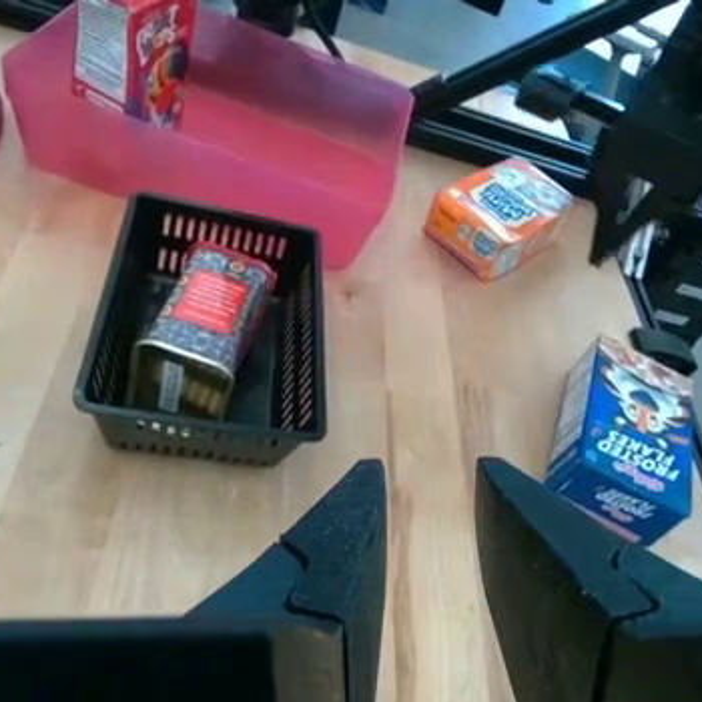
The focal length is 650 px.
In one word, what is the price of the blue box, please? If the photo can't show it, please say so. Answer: Unknown
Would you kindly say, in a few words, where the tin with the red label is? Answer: In the black basket
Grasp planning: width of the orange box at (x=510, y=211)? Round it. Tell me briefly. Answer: 8 cm wide.
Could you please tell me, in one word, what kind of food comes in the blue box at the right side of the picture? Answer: Cereal
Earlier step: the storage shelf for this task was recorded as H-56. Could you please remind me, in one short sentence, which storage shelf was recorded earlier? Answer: The recorded storage shelf was H-56.
